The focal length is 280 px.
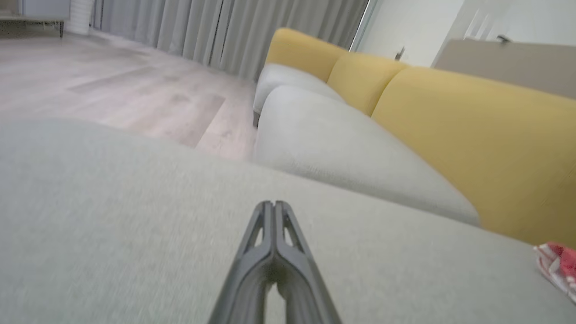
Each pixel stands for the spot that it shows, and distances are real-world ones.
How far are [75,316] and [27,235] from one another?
3.13 inches

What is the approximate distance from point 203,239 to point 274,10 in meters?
3.600

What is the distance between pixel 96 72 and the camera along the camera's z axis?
178.7 cm

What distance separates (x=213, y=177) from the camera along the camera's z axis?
1.114 ft

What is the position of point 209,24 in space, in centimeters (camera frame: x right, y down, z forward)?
(-91.2, -158.1, 333.4)

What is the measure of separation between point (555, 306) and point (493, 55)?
55.53 inches

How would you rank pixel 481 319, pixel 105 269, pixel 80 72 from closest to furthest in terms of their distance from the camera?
1. pixel 105 269
2. pixel 481 319
3. pixel 80 72

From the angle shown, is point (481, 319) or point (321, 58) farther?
point (321, 58)

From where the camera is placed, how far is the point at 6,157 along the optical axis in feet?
0.823

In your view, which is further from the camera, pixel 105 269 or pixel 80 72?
pixel 80 72

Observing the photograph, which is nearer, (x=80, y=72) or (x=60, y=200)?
(x=60, y=200)

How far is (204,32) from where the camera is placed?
3.359m

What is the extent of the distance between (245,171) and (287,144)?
0.329 metres

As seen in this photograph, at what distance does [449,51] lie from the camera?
67.92 inches

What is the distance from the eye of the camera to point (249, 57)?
3.511 meters

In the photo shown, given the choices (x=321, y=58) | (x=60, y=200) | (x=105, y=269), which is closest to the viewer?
(x=105, y=269)

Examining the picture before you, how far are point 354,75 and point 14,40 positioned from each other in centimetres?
234.4

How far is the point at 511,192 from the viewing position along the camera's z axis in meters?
0.736

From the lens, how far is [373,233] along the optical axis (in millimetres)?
333

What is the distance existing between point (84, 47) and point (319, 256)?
9.352ft

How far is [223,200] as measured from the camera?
0.962ft

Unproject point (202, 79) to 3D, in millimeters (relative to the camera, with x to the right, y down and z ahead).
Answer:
(-795, -759, 2641)

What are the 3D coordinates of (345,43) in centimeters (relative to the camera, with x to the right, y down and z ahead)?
(68.0, -141.3, 356.0)
